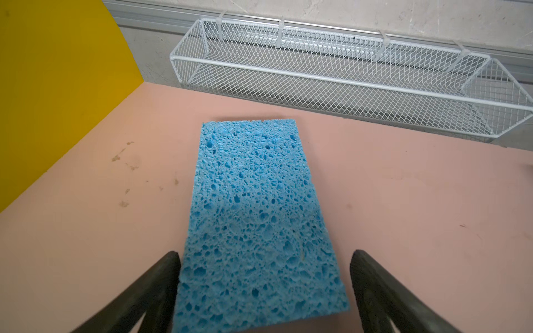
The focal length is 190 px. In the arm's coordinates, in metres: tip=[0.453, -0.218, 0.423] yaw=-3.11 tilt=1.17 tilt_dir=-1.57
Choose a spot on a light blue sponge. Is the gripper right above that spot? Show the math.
Light blue sponge: pixel (257, 219)
Where the gripper would land: (264, 265)
Offset right in the image ~ -0.004 m
Offset up in the image ~ 0.017 m
Image right, in the arm's axes = (cos(yaw), sin(yaw)) = (cos(-3.11), sin(-3.11)) = (-1.000, -0.032)
Image up, in the arm's axes = (-sin(yaw), cos(yaw)) = (0.032, -1.000)
Move = offset right * image right + offset up * image up = -0.004 * (-1.000, -0.032) + 0.017 * (0.032, -1.000) = (0.005, -0.017) m
Goal = tip + move = (0.453, -0.218) + (0.005, -0.017) = (0.458, -0.235) m
Distance to move = sqrt(0.005**2 + (-0.017)**2) = 0.018 m
Lined up (within 0.02 m)? 0.018 < 0.02, so yes
